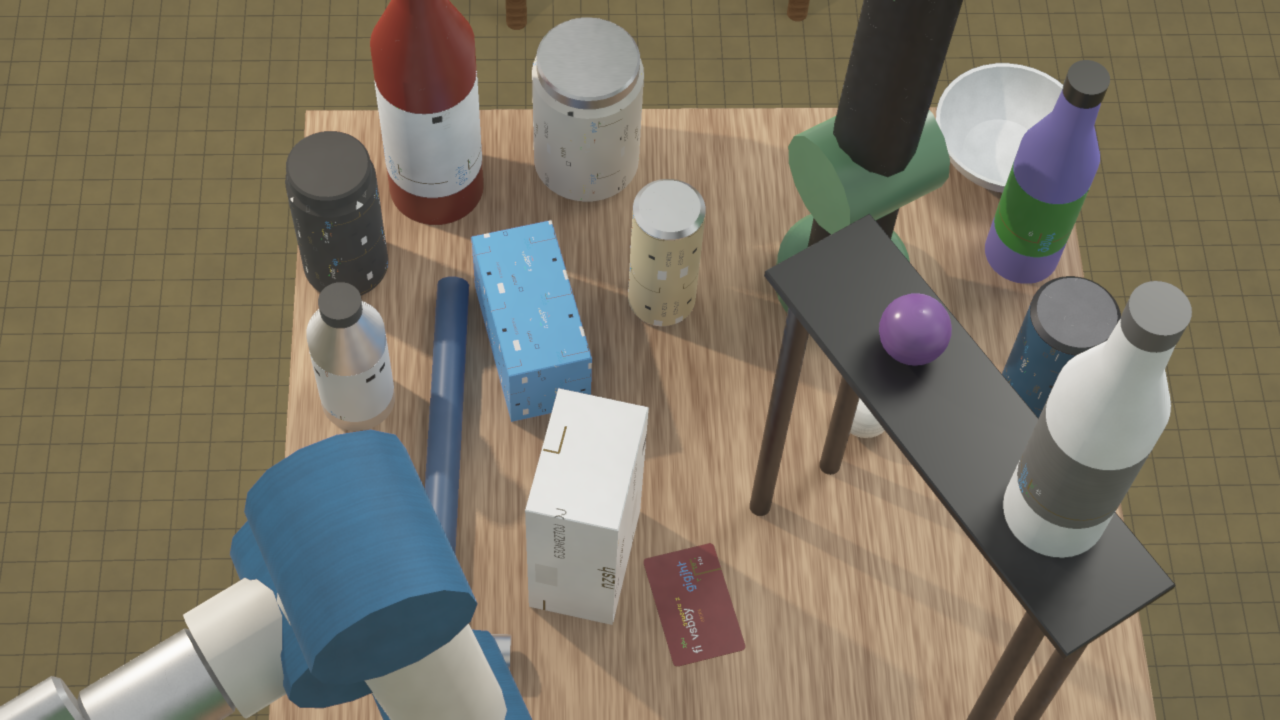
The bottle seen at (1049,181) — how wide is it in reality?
6 centimeters.

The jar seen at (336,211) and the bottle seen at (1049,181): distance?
52 centimeters.

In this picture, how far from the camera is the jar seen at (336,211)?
144 centimeters.

